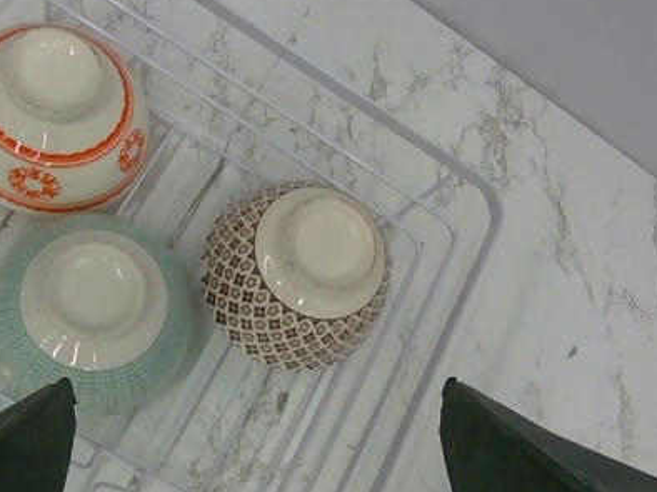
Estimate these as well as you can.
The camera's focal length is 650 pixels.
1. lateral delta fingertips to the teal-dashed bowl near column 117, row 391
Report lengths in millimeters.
Roughly 71 millimetres left for the teal-dashed bowl near column 117, row 391.
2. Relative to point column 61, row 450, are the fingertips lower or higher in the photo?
The fingertips are higher in the photo.
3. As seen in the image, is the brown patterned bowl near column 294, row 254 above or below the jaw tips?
In the image, the brown patterned bowl near column 294, row 254 is above the jaw tips.
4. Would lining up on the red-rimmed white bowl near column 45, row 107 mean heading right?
Nope
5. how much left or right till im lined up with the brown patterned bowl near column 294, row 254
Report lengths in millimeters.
It comes to 19 millimetres right.
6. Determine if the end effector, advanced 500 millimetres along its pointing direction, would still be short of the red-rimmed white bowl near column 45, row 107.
Nope
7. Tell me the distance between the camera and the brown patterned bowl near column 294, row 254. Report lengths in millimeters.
It's roughly 336 millimetres from the lens.
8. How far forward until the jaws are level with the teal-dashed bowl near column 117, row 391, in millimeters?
That'd be 102 millimetres.
